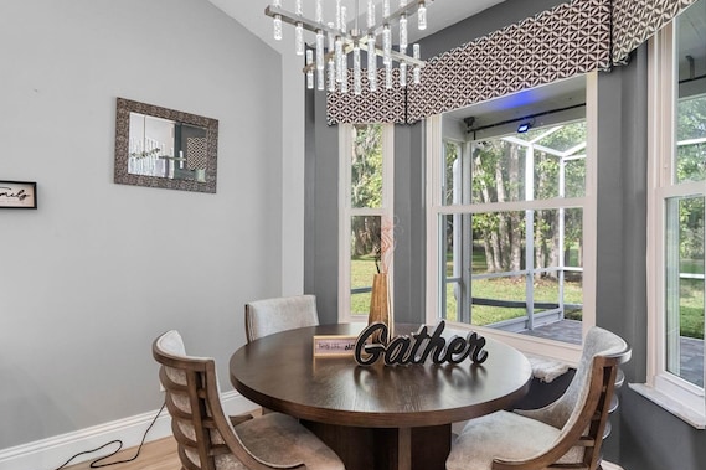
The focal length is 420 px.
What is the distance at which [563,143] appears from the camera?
2.38 m

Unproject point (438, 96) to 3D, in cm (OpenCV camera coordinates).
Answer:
(58, -94, 281)

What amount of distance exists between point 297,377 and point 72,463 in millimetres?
1780

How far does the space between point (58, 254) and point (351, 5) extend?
2.35 m

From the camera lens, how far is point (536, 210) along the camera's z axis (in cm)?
250

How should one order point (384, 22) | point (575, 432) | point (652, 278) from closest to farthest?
point (575, 432), point (384, 22), point (652, 278)

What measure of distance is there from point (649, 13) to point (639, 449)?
1902 mm

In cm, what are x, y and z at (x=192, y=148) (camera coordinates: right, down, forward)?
(-109, -60, 288)

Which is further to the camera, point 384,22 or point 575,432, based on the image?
point 384,22

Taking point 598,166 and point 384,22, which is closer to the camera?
point 384,22

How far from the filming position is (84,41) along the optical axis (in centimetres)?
246

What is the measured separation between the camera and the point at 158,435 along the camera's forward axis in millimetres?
2743

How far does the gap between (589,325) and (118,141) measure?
2904mm

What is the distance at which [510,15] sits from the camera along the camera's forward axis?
247 centimetres

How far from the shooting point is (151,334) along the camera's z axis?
9.01 ft

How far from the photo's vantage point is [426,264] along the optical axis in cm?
302

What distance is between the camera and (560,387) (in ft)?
7.35

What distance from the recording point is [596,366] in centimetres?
125

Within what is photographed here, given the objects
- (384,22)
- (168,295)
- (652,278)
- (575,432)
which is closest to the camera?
(575,432)

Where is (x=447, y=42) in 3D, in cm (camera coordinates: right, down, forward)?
(65, -132, 283)

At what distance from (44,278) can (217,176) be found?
1191 millimetres

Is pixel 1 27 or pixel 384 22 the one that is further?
pixel 1 27

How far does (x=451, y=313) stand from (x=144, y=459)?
2130 millimetres
